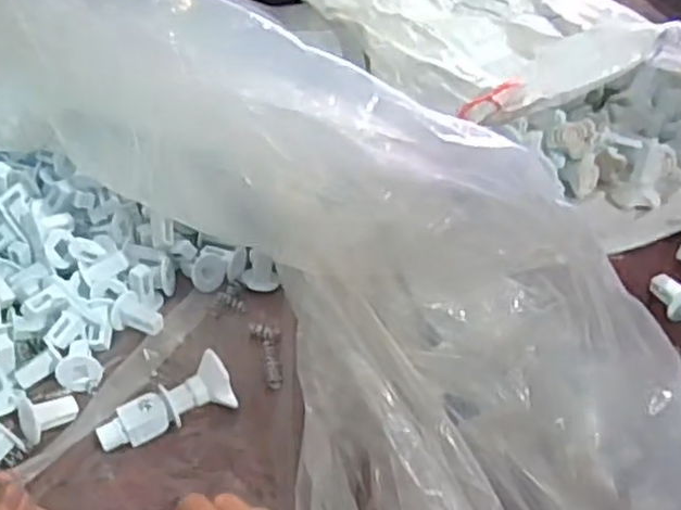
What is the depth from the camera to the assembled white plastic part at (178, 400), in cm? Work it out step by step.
Edges: (94, 432), (230, 379)
True size parallel to the image plane: about 10.3 cm
Size in pixels = sqrt((230 - 94)^2 + (432 - 379)^2) = 146 px
Focal length: about 750 px
Depth = focal length * true size / size in pixels = 750 * 10.3 / 146 = 52.9 cm
